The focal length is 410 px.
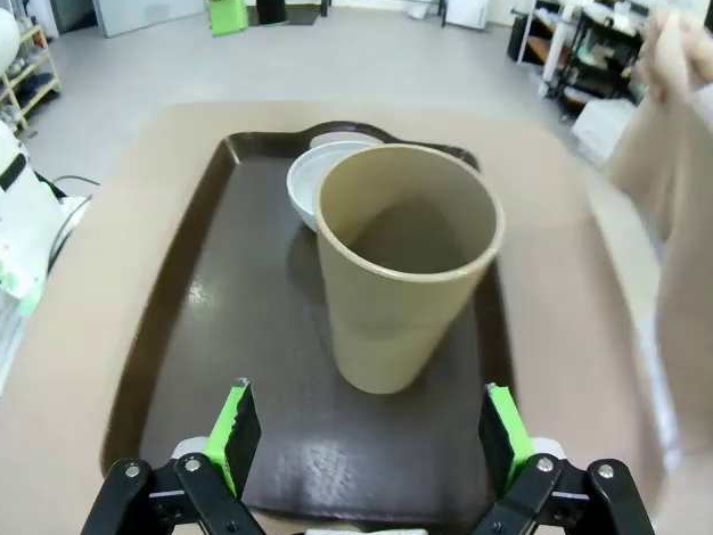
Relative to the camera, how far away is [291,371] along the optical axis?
300 mm

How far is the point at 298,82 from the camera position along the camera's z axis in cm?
227.5

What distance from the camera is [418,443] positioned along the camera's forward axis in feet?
0.878

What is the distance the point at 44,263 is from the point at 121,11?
376.9 cm

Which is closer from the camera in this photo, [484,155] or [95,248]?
[95,248]

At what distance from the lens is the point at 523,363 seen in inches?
12.03

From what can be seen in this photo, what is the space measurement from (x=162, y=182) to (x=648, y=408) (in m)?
0.543

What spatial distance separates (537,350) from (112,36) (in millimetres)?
4320

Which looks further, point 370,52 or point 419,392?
point 370,52

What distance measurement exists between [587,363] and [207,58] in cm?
297.1

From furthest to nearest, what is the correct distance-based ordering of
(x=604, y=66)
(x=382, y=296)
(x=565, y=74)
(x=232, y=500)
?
(x=565, y=74) > (x=604, y=66) > (x=382, y=296) > (x=232, y=500)

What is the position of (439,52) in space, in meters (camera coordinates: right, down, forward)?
(0.586, -1.544, 2.657)

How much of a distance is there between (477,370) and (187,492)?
25.7cm

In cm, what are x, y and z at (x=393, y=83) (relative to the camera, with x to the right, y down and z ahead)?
(21.9, -110.7, 231.5)

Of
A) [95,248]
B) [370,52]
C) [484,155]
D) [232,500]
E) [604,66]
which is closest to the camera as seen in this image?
[232,500]

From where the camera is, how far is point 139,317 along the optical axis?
327 millimetres

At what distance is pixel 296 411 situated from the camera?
11.04 inches

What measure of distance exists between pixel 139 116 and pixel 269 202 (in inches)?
86.02

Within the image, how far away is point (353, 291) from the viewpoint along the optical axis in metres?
0.182

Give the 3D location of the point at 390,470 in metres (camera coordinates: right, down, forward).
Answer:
(0.022, 0.137, 0.256)

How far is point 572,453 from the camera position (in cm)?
25.9

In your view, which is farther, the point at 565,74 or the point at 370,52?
the point at 370,52

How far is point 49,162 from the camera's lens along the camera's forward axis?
1.847 metres
